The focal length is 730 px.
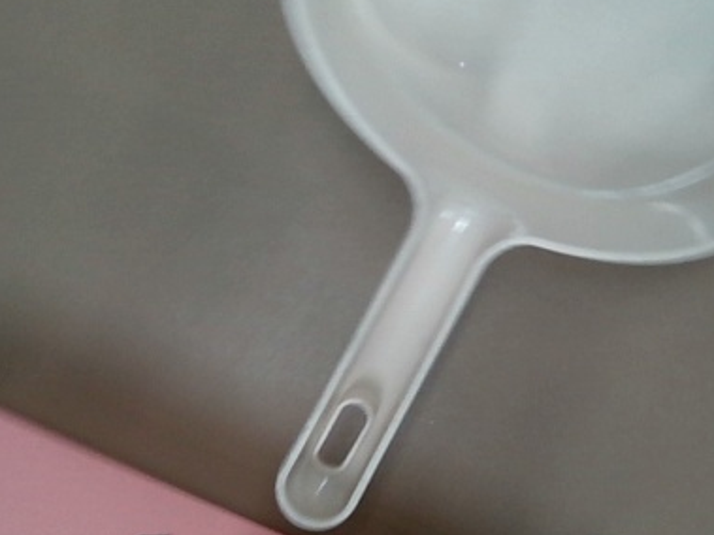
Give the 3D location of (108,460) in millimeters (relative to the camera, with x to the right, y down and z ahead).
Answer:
(-126, 99, 379)

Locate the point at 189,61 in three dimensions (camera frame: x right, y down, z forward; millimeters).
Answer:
(-70, -87, 321)

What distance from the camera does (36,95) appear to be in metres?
0.336

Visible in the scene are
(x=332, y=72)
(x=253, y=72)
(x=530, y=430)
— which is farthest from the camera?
(x=530, y=430)

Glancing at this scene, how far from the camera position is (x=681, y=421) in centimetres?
32.6

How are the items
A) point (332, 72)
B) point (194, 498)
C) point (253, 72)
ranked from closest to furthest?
point (332, 72) → point (253, 72) → point (194, 498)

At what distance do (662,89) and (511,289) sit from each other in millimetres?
104

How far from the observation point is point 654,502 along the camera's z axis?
1.113ft

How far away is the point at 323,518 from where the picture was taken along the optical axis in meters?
0.270

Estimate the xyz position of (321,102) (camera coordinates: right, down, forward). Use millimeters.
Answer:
(-14, -69, 316)

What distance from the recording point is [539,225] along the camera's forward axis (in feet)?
0.927

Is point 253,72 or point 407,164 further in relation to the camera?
point 253,72

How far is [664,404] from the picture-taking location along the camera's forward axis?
326 millimetres

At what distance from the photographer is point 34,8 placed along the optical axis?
32.6cm

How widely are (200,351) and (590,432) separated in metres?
0.190

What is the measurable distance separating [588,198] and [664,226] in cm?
3.3

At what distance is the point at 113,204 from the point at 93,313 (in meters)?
0.056

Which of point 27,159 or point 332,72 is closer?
point 332,72

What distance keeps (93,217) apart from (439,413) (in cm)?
18.4

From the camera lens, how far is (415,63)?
0.301 metres

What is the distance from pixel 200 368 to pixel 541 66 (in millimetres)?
209

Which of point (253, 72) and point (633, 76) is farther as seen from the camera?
point (253, 72)

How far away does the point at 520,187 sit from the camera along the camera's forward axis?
300mm
